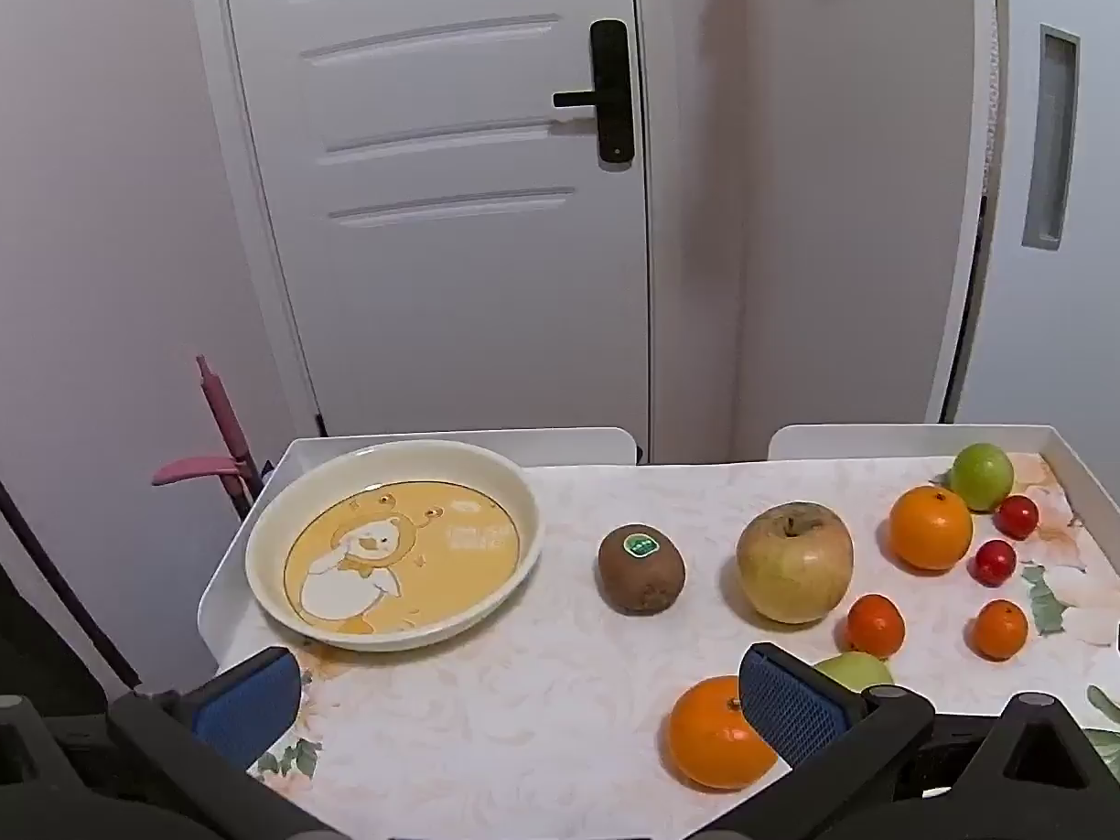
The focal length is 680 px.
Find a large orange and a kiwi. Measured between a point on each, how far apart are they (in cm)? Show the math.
Large orange: at (928, 517), depth ≈ 39.2 cm
Kiwi: at (643, 571), depth ≈ 39.6 cm
Difference in the image plane ≈ 19.8 cm
Depth difference = 39.6 - 39.2 = 0.4 cm
Distance = √(difference in the image plane² + depth difference²) = √(19.8² + 0.4²) = 19.8 cm
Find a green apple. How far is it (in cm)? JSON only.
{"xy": [978, 471], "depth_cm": 43.3}
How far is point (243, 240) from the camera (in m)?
1.292
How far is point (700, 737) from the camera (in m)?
0.298
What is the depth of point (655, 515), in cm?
48.4
